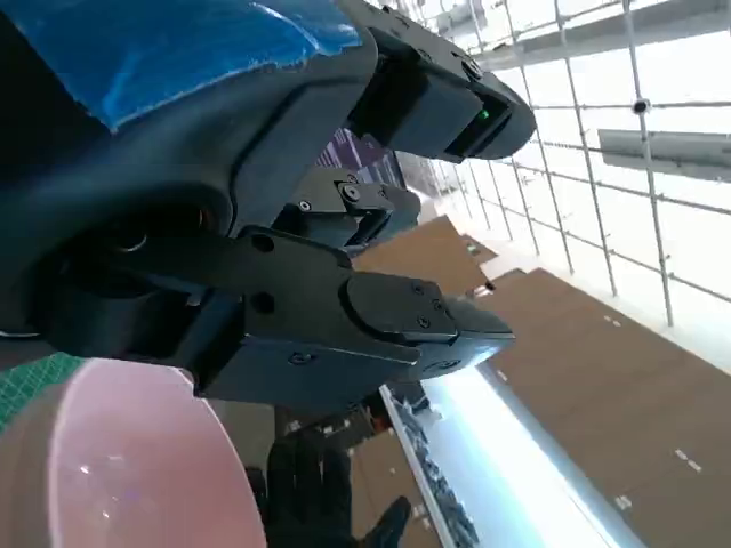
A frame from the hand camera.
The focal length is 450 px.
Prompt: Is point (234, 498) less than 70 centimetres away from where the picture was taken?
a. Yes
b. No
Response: a

